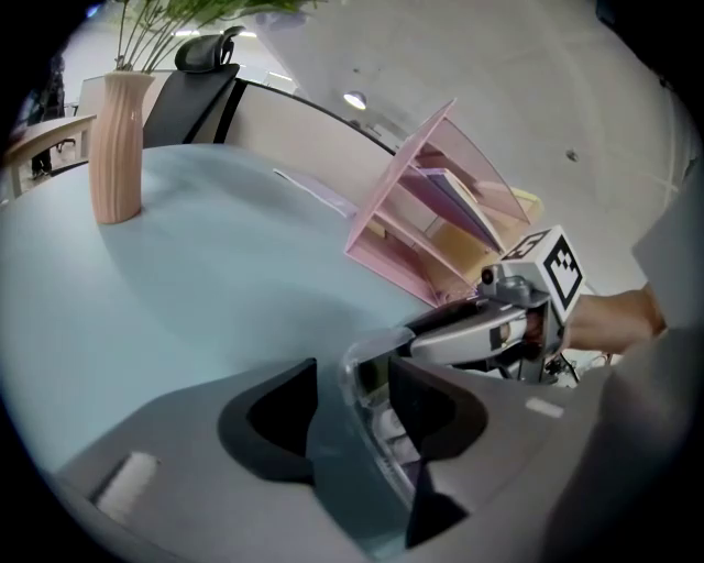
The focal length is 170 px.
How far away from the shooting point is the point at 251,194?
24.4 centimetres

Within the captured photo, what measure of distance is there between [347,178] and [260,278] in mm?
594

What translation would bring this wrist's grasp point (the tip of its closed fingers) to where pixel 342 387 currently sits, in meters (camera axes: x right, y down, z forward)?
(-0.017, 0.028, 0.000)

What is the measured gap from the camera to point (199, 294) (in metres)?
0.096

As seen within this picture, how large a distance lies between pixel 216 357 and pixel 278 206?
0.262 m

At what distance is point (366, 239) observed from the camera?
39.3 centimetres

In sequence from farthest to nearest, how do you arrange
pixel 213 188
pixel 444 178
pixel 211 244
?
pixel 213 188, pixel 444 178, pixel 211 244

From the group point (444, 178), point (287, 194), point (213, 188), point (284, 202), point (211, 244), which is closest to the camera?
point (211, 244)

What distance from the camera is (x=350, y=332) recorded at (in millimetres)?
155

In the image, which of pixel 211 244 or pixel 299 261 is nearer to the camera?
pixel 211 244

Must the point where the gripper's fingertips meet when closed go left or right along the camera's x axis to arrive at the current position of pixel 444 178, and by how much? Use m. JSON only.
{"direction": "right", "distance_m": 0.099}

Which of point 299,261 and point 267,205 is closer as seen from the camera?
point 299,261

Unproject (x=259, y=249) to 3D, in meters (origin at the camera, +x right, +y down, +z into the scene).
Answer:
(-0.104, -0.032, 0.165)

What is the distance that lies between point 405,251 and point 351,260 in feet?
1.023

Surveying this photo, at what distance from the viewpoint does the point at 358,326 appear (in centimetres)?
16.7

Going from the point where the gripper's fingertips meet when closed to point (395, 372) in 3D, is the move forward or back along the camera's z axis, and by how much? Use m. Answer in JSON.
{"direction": "back", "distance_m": 0.024}

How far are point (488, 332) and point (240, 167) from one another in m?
0.527

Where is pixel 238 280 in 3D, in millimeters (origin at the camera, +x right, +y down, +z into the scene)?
(-99, 2, 125)

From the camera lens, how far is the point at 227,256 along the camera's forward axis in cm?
13.4

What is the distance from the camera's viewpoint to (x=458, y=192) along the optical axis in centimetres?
17.3

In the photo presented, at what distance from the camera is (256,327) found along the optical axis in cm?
10.8

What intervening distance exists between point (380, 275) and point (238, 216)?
0.233 metres

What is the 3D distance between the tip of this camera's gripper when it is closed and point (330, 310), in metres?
0.065

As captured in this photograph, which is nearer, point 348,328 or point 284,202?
point 348,328

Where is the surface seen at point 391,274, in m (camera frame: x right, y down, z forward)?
(0.070, -0.008, 0.315)

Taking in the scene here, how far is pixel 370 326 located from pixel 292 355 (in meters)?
0.093

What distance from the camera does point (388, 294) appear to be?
255 mm
